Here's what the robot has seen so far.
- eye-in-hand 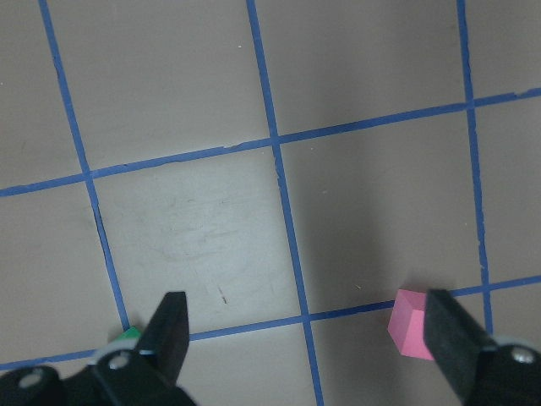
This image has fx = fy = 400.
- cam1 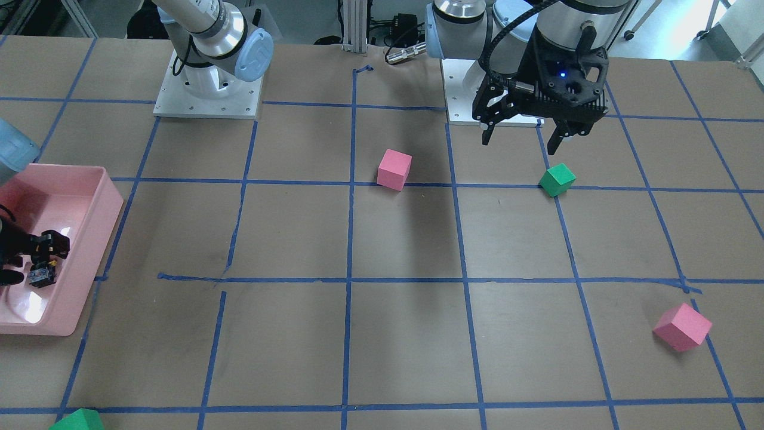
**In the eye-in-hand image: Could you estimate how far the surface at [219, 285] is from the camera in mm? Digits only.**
514

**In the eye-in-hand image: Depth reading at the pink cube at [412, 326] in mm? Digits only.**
455

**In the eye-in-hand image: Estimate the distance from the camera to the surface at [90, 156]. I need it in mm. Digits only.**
483

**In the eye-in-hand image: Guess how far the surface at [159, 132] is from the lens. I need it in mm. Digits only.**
478

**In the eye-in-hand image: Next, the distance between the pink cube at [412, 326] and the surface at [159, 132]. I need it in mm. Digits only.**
376

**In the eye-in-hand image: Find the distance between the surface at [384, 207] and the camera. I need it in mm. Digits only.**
494

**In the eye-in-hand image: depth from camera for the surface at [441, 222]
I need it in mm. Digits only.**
497

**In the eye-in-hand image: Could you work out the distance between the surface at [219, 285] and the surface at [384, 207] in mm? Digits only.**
233

